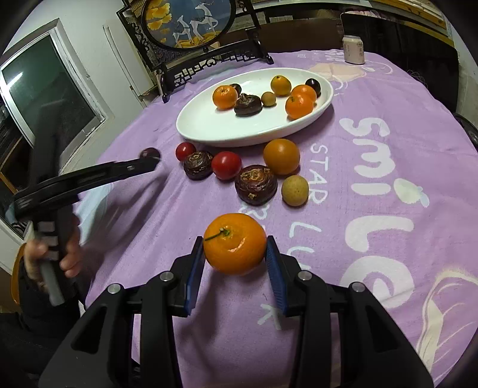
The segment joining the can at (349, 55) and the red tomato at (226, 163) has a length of 20 inches.
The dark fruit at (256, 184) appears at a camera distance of 6 inches.
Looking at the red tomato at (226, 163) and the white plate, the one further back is the white plate.
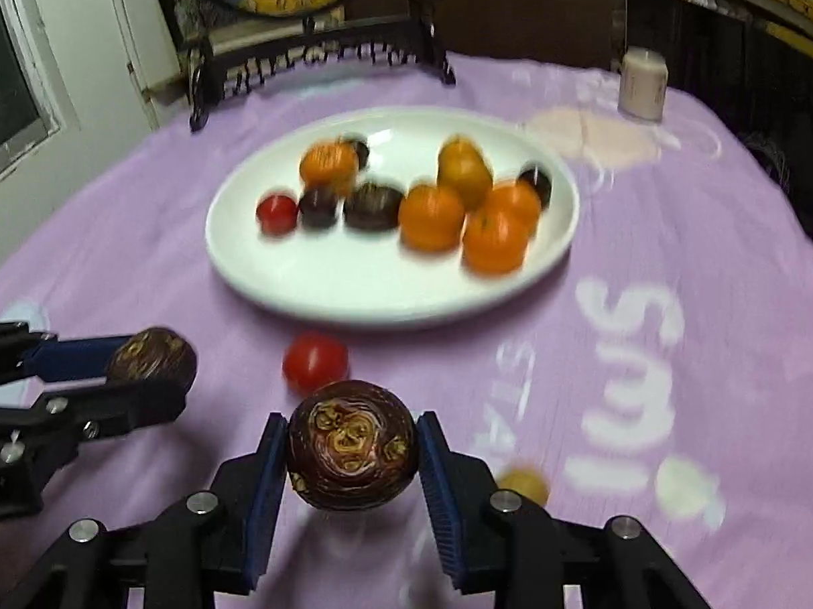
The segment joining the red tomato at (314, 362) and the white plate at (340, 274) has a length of 3 inches.
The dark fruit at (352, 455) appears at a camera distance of 4 inches.
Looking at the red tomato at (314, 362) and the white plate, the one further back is the white plate.
